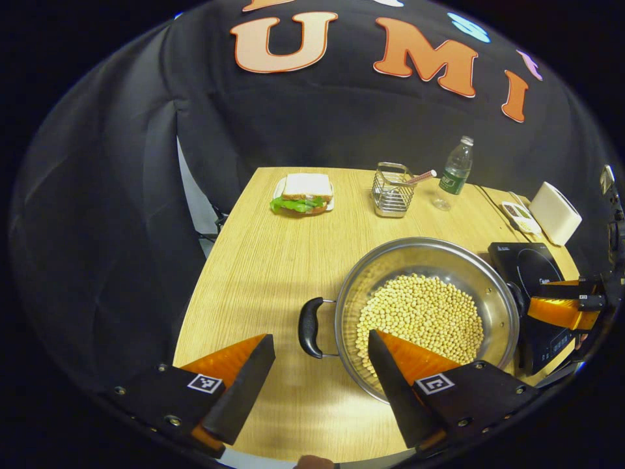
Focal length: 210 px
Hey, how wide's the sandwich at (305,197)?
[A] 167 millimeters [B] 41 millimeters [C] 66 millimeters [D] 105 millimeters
[D] 105 millimeters
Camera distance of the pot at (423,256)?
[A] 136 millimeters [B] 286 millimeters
[B] 286 millimeters
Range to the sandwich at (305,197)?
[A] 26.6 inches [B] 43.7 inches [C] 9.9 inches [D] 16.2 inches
[D] 16.2 inches
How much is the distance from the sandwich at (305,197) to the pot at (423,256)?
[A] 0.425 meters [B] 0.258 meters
[B] 0.258 meters
